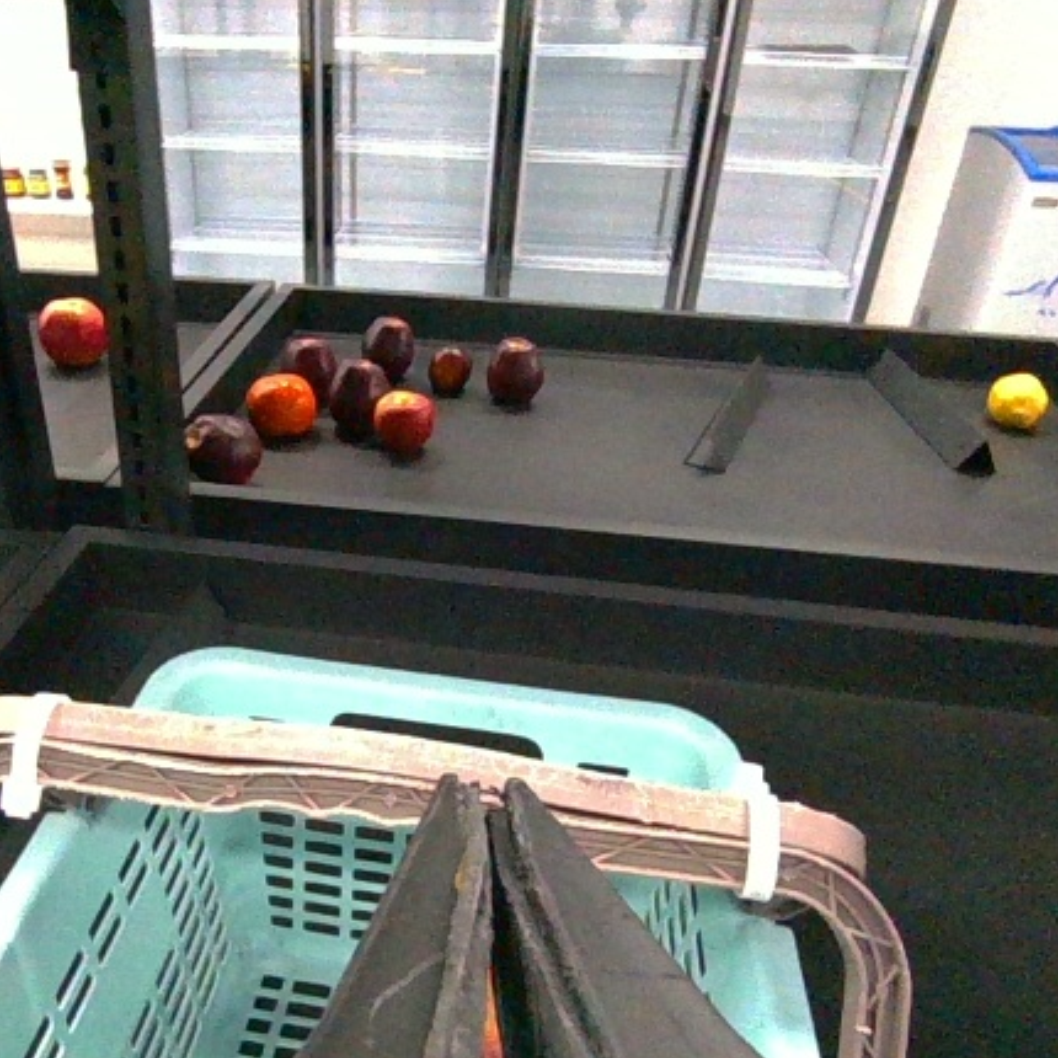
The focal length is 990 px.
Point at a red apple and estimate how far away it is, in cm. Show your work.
Location: (404, 414)
Opposite edges: (404, 389), (404, 456)
Apparent size = 456 - 389 = 67 px
Physical size ≈ 8.7 cm
Distance = focal length · physical size / apparent size = 990 · 8.7 / 67 = 128.6 cm
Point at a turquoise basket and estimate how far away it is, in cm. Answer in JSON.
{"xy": [141, 978], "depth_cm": 44.4}
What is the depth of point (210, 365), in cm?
130.6
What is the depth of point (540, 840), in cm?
9.0
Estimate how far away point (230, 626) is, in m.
0.885
